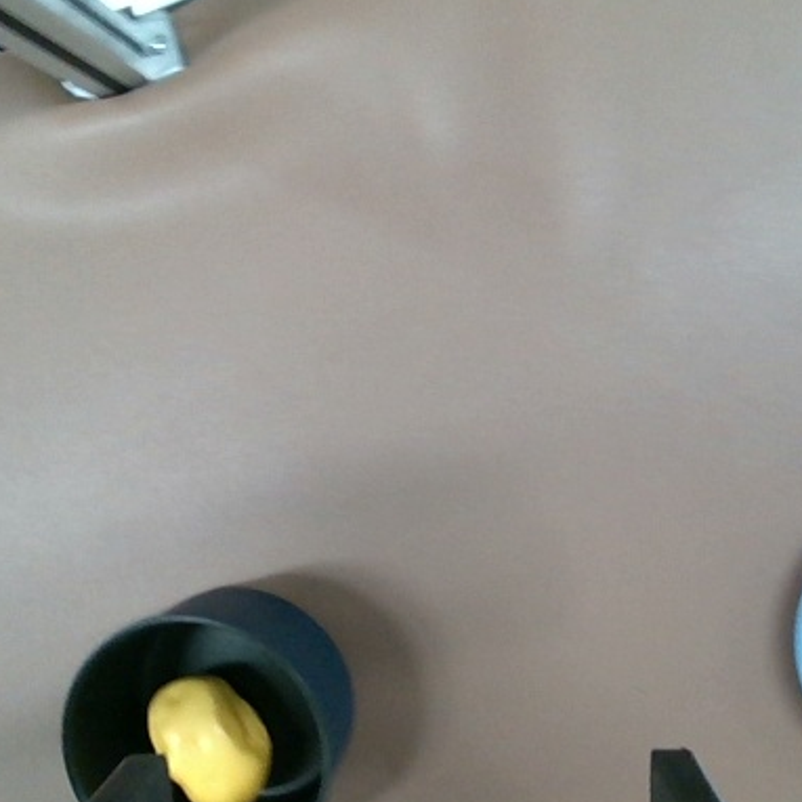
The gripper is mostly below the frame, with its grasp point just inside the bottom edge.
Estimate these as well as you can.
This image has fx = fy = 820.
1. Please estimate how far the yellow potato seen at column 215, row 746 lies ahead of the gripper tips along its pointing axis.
approx. 33.1 cm
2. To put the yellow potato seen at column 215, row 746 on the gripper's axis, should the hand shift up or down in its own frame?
down
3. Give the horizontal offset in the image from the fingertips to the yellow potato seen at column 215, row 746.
left 14.3 cm
